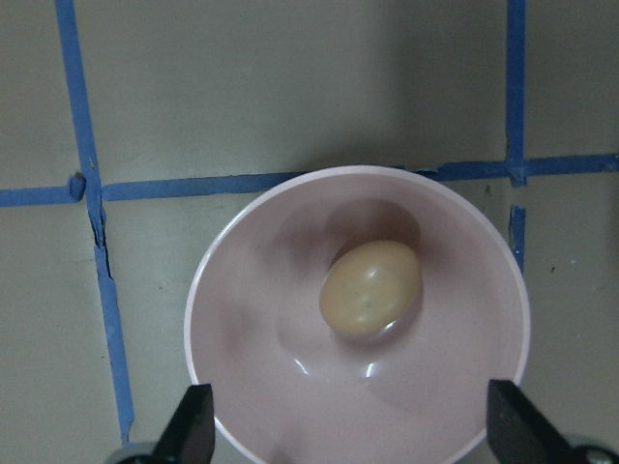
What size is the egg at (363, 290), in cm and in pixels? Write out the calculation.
Actual size ≈ 5.6 cm
Edges: (322, 316), (417, 258)
Size in the image = √((417 - 322)² + (316 - 258)²) = 111 px
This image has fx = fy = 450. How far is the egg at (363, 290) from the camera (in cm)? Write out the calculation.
Depth = focal length × actual size / size in the image = 450 × 5.6 / 111 = 22.7 cm
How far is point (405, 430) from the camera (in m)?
0.229
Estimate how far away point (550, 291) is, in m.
0.251
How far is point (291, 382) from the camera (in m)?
0.246
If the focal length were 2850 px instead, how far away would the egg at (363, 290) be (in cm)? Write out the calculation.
Depth = focal length × actual size / size in the image = 2850 × 5.6 / 111 = 143.8 cm
